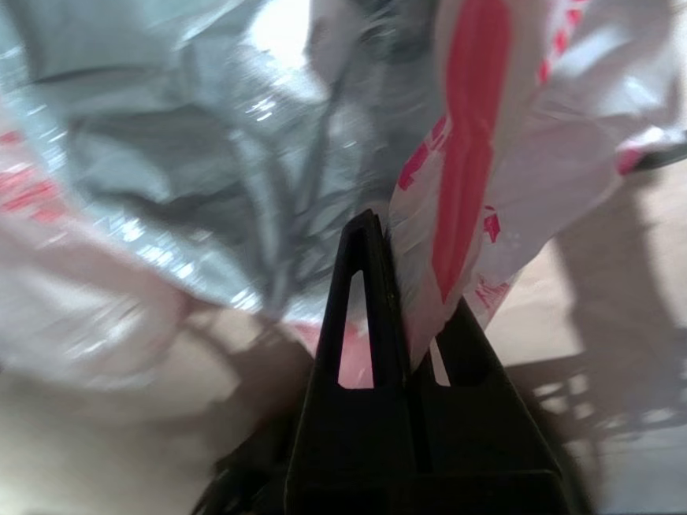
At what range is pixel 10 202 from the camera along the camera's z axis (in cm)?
50.9

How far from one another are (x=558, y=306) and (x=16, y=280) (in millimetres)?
580

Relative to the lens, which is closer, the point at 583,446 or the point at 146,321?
the point at 146,321

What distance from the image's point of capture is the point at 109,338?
0.500 metres

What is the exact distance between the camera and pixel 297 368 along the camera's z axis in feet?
2.285

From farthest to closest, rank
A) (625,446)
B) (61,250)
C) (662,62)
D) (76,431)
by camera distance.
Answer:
1. (76,431)
2. (625,446)
3. (61,250)
4. (662,62)

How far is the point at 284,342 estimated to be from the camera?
671mm

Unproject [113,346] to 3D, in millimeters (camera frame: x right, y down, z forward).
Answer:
(-227, 87, 499)

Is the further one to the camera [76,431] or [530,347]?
[76,431]

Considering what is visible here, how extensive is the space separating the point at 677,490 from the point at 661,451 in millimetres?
98

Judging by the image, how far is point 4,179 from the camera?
49.4 centimetres

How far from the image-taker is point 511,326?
0.612 metres

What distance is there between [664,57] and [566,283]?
9.79 inches

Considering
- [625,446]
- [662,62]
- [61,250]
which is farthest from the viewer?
[625,446]

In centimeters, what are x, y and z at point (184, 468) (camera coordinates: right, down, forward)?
(-28.2, 37.3, 90.3)

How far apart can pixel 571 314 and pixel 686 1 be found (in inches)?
13.14

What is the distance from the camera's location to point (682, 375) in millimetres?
614

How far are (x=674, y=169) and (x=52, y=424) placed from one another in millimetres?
999

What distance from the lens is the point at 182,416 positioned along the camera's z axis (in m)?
0.812

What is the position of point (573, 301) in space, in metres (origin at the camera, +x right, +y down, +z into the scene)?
(0.262, 0.051, 0.579)

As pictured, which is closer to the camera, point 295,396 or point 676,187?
point 676,187

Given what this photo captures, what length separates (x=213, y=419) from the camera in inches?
31.62

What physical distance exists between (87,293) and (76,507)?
80.4 cm
